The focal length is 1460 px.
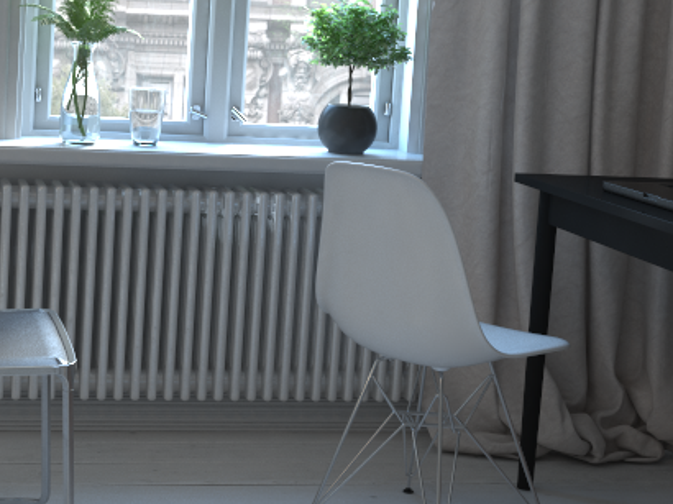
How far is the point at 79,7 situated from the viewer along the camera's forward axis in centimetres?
352

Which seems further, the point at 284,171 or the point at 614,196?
the point at 284,171

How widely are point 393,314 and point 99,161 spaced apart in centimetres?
93

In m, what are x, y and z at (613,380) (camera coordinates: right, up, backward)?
(0.70, -0.32, -3.86)

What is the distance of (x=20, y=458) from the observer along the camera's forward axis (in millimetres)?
3505

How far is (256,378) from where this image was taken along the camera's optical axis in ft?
12.6

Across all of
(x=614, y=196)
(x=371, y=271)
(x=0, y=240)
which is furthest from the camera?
(x=0, y=240)

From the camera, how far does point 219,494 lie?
11.1ft

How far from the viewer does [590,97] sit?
148 inches

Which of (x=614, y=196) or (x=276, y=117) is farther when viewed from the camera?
(x=276, y=117)

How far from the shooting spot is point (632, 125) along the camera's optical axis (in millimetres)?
3816

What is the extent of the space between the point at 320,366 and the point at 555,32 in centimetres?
104

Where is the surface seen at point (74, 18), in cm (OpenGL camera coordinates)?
(-64, 57, -351)

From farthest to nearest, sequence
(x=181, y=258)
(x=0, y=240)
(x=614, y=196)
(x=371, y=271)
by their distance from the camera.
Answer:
(x=181, y=258), (x=0, y=240), (x=614, y=196), (x=371, y=271)

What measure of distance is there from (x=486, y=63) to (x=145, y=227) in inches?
37.3

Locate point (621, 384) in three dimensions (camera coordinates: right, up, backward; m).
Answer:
(0.72, -0.34, -3.88)

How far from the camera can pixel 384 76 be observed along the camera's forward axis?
399 centimetres

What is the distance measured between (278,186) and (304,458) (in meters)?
0.71

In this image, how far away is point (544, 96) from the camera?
148 inches

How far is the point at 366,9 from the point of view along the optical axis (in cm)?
370

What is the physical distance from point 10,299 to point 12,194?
1.02ft

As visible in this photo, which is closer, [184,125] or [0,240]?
[0,240]

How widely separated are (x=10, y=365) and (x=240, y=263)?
1167 millimetres
